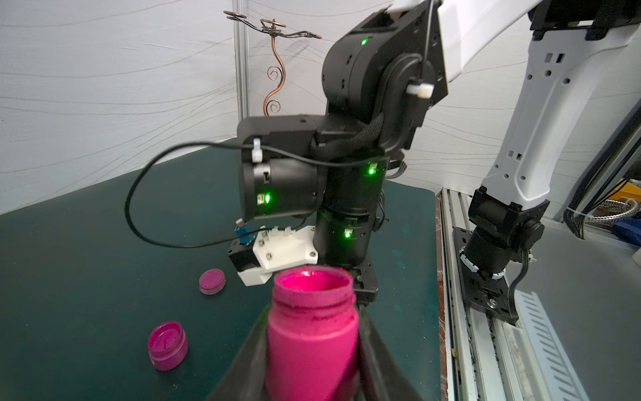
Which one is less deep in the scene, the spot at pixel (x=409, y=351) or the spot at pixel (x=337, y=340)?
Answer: The nearer one is the spot at pixel (x=337, y=340).
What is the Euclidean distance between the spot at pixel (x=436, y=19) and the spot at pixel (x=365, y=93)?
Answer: Roughly 0.060 m.
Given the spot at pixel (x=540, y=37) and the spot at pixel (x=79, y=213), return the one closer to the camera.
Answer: The spot at pixel (x=540, y=37) is nearer.
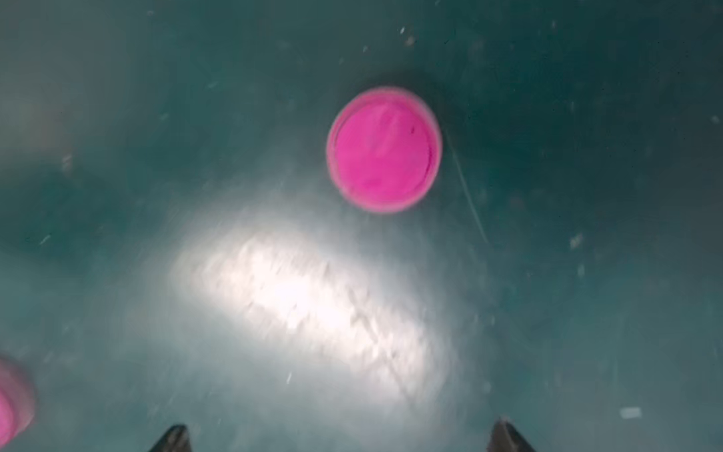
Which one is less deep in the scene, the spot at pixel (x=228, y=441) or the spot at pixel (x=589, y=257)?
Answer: The nearer one is the spot at pixel (x=589, y=257).
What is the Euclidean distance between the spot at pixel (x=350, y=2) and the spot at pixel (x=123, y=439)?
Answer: Roughly 0.188 m.
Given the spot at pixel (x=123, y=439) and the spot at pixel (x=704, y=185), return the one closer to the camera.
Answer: The spot at pixel (x=704, y=185) is nearer.
